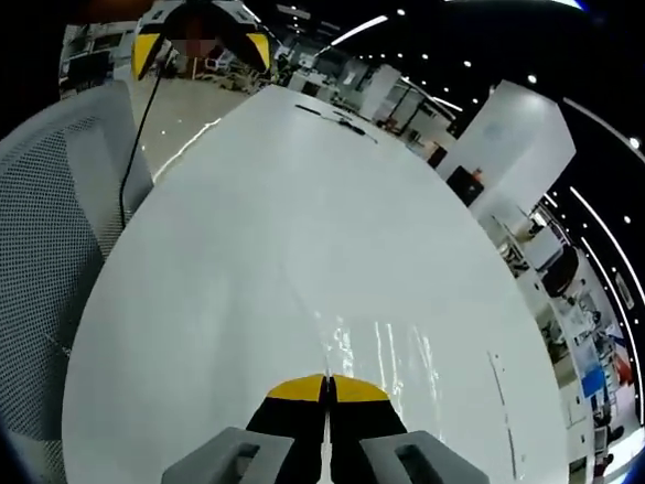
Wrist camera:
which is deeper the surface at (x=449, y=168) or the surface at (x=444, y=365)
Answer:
The surface at (x=449, y=168)
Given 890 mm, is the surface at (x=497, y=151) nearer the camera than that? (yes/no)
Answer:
No
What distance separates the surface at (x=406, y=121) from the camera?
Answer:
5156 mm
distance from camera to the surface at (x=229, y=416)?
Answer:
129 mm
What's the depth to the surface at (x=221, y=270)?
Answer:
218 mm
